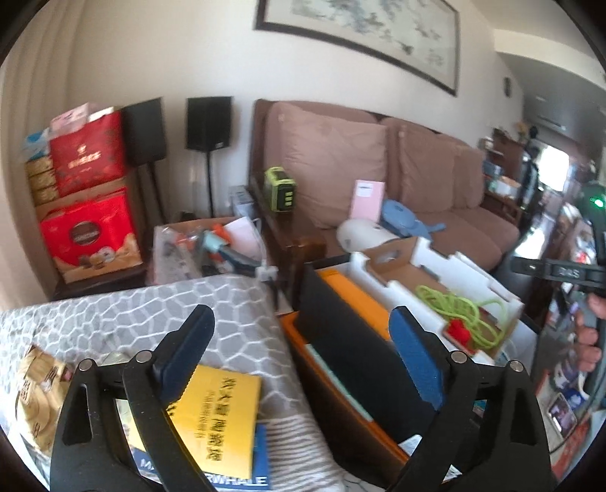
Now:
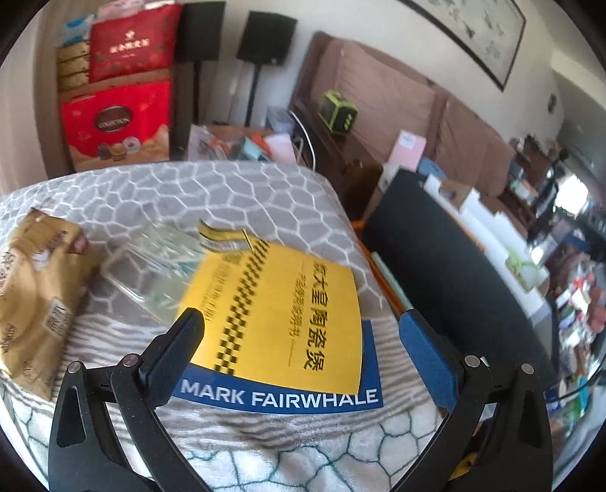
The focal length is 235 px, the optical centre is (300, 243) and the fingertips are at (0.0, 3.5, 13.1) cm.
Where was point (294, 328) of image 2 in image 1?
[199, 432]
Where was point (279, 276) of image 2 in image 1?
[195, 393]
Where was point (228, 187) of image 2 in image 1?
[166, 312]
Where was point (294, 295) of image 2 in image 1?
[202, 408]
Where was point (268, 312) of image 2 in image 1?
[183, 420]
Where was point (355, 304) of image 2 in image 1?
[252, 412]
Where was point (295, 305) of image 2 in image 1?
[201, 416]
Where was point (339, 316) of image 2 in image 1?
[236, 423]
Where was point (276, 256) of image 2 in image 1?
[196, 375]
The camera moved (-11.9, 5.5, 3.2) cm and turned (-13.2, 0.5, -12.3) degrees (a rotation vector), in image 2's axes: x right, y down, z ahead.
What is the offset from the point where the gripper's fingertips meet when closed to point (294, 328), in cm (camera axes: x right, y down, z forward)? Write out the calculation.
Same point in image 1: (199, 432)
Lens distortion: too large to triangulate
Depth ≈ 14.6 cm
Right of the camera ≈ -0.4 cm
Down from the camera ≈ 5.5 cm
From the fingertips = (right, down, depth) - fingertips = (-0.4, 5.5, 14.6) - (0.0, 3.5, 13.1) = (-0.4, 2.0, 1.5) cm
Between the fingers? no
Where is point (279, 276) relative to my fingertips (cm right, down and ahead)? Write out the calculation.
Same point in image 1: (195, 393)
Lens distortion: too large to triangulate
Depth ≈ 17.7 cm
Right of the camera = (x - centre x) × depth / focal length = (279 - 300) × 17.7 / 235 = -1.6 cm
Down from the camera = (y - centre y) × depth / focal length = (276 - 243) × 17.7 / 235 = 2.5 cm
From the fingertips = (right, down, depth) - fingertips = (-1.6, 2.5, 17.7) - (0.0, 3.5, 13.1) = (-1.6, -1.0, 4.6) cm
Between the fingers? no
